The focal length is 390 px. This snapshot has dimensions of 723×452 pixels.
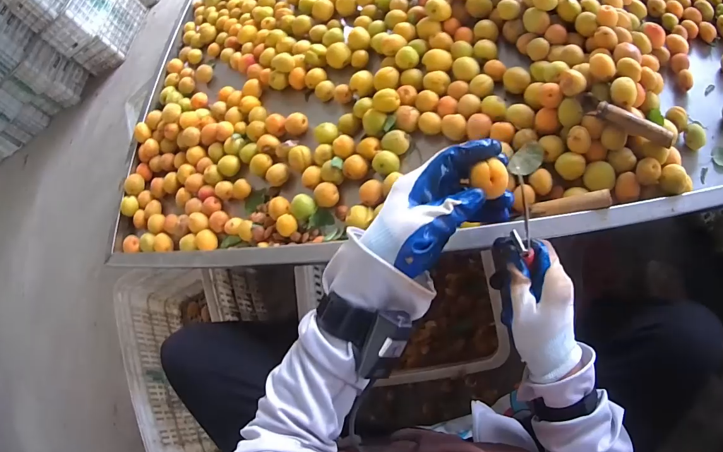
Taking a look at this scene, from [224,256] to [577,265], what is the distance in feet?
2.160

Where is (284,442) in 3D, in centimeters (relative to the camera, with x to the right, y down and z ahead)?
(-7.4, 21.5, 33.4)

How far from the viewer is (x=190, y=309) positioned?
3.596 ft

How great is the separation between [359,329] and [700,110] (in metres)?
0.606

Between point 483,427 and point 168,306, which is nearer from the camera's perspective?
point 483,427

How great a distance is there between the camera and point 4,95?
4.963 ft

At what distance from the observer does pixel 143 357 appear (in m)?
0.862

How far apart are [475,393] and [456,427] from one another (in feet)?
0.858

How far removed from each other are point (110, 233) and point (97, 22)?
162.0 cm

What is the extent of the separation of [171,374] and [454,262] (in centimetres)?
55.4

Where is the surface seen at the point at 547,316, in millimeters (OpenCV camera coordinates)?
(164, 84, 310)

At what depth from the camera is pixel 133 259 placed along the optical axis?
63.7 centimetres

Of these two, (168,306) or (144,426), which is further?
(168,306)

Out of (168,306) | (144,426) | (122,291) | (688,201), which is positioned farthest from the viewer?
(168,306)

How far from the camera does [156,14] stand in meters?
1.780

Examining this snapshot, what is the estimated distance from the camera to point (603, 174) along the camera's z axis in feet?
1.403

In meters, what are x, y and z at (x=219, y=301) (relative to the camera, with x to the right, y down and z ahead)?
(-0.316, 0.174, 0.818)

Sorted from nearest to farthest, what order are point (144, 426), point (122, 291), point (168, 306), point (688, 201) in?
point (688, 201), point (144, 426), point (122, 291), point (168, 306)

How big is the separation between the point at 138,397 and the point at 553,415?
0.893 metres

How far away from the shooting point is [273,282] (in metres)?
1.040

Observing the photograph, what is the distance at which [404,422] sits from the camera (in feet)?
2.530

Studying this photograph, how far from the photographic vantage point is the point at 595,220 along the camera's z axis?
15.52 inches

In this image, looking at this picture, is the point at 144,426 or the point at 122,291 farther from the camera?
the point at 122,291
